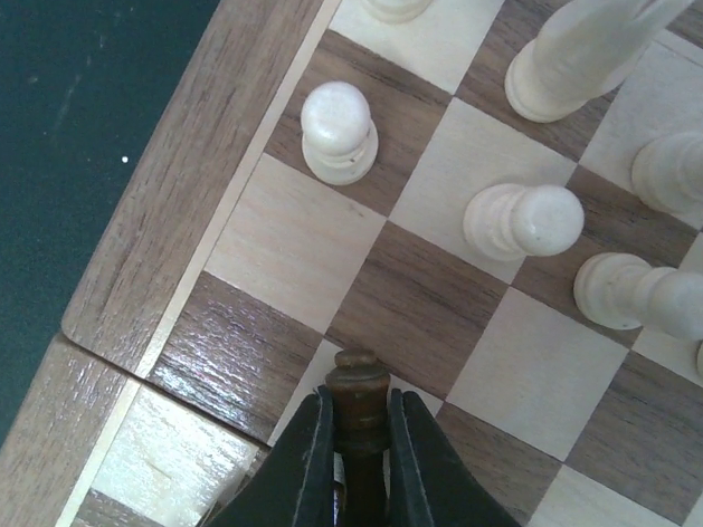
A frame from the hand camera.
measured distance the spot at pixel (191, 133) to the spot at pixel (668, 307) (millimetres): 96
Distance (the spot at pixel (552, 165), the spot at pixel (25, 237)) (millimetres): 139
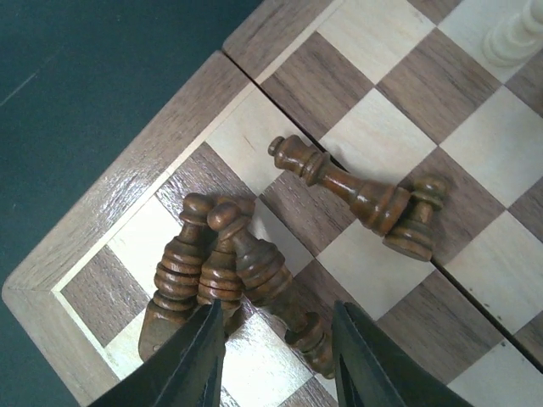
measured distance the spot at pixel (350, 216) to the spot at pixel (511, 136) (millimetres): 60
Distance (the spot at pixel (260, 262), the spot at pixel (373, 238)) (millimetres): 43
